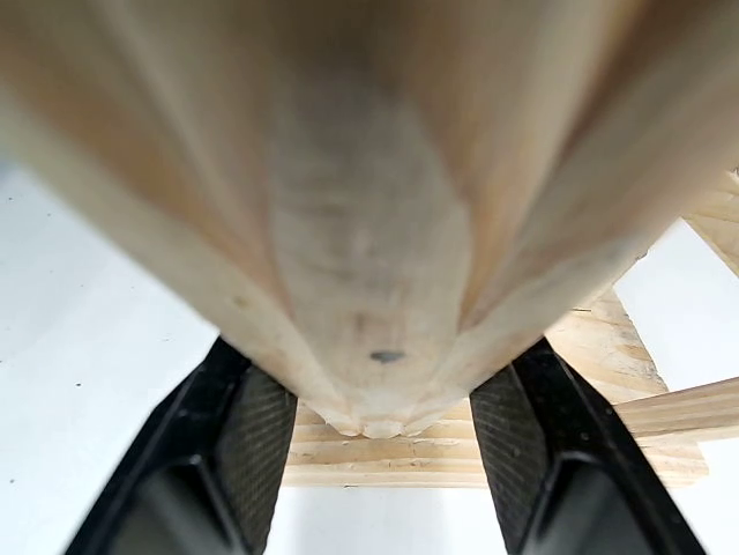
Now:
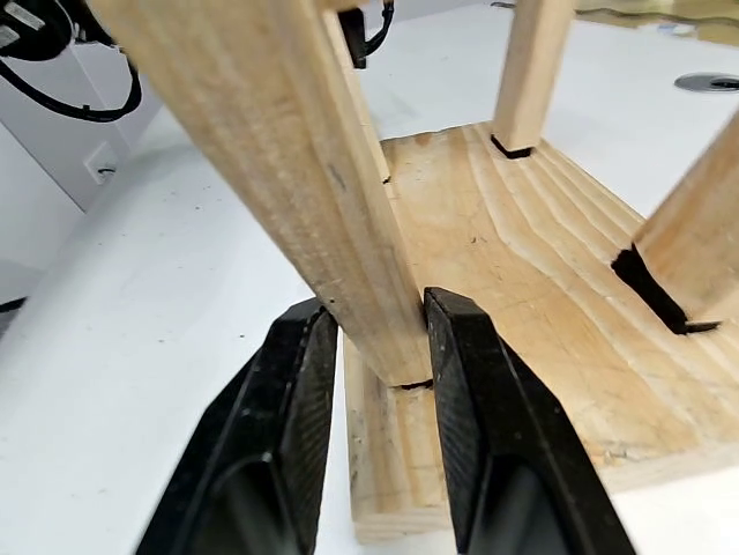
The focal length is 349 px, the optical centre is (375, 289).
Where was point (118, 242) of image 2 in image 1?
[16, 192]
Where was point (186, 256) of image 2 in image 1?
[77, 242]
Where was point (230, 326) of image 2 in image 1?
[86, 354]
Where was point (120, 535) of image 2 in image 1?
out of view
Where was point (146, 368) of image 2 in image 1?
out of view
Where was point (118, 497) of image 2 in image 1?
out of view
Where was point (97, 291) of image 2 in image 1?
out of view
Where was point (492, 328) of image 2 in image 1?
on the gripper
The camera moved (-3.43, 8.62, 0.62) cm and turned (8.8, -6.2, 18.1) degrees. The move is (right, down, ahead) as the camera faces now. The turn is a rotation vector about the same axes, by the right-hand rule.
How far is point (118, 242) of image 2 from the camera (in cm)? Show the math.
Same point in image 1: (16, 192)
Lens distortion: small
With the camera's turn undone = (16, 192) rotated by (-8.8, 6.2, -18.1) degrees = (85, 351)
Shift in y = 351 - 242 = 109 px
Pixels from centre = 351 - 289 = 62 px
Depth = (focal length * move down - pixels from centre * move ahead) / shift = (349 * 8.62 - 62 * 0.62) / 109 = (3008.38 - 38.44) / 109 = 2969.94 / 109 = 27.2 cm
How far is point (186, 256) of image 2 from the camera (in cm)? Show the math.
Same point in image 1: (77, 242)
Lens distortion: small
With the camera's turn undone = (77, 242) rotated by (-8.8, 6.2, -18.1) degrees = (142, 379)
Shift in y = 379 - 256 = 123 px
Pixels from centre = 379 - 289 = 90 px
Depth = (focal length * move down - pixels from centre * move ahead) / shift = (349 * 8.62 - 90 * 0.62) / 123 = (3008.38 - 55.8) / 123 = 2952.58 / 123 = 24.0 cm
